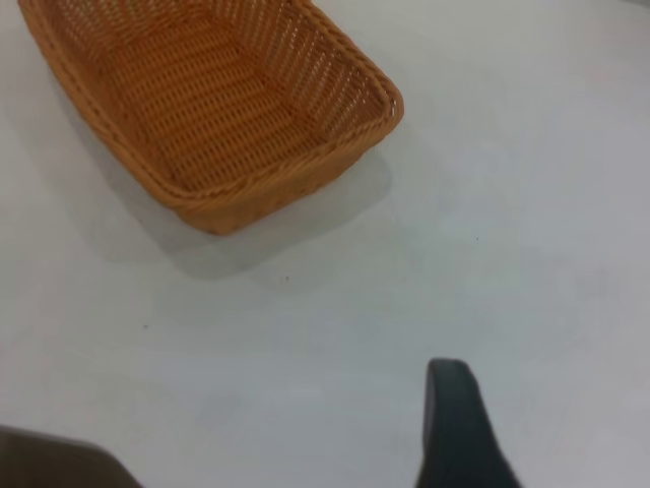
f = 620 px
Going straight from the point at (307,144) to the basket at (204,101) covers 0.103 metres.
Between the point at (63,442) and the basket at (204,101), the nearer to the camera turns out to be the point at (63,442).
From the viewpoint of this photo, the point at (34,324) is 0.448 metres away.
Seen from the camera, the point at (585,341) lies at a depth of 0.470 metres.
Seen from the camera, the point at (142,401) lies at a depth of 0.426 metres.
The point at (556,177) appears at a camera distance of 0.548 metres.
